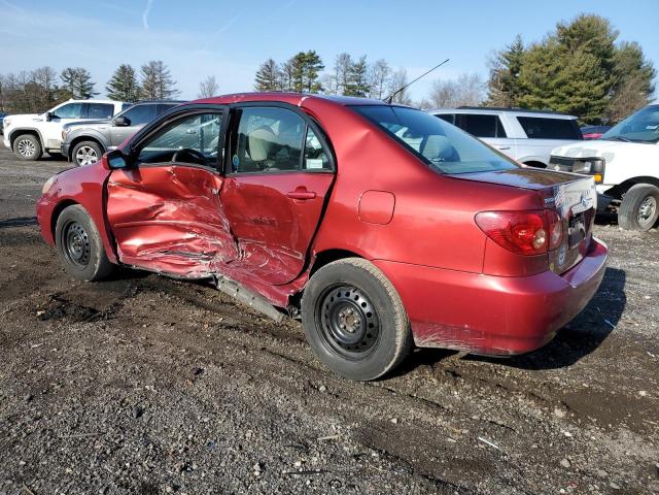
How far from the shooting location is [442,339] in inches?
109

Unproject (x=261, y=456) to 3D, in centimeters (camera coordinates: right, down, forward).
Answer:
(-32, 97, 237)

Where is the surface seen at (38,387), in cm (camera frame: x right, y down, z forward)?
(-165, 79, 289)

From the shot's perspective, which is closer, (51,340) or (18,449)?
(18,449)

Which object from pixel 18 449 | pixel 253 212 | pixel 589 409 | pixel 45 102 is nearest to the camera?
pixel 18 449

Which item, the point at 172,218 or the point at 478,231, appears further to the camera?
the point at 172,218

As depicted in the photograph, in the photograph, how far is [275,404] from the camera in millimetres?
2799

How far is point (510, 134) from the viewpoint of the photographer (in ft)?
30.0

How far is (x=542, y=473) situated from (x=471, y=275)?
0.95m

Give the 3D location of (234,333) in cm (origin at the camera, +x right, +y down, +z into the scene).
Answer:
(-69, 63, 372)

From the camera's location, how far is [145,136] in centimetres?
422

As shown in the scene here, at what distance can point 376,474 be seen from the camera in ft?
7.41

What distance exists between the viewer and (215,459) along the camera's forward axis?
233 cm

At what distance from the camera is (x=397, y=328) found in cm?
283

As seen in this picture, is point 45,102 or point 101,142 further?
point 45,102

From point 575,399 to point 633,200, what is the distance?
19.4 ft

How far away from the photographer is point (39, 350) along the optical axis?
334 cm

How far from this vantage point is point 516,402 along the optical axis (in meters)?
2.88

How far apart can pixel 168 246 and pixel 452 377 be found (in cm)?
243

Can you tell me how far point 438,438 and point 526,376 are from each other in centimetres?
96

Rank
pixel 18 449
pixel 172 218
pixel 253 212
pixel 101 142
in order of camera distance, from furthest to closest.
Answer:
pixel 101 142 → pixel 172 218 → pixel 253 212 → pixel 18 449

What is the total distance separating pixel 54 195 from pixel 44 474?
3210mm

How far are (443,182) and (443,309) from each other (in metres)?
0.68
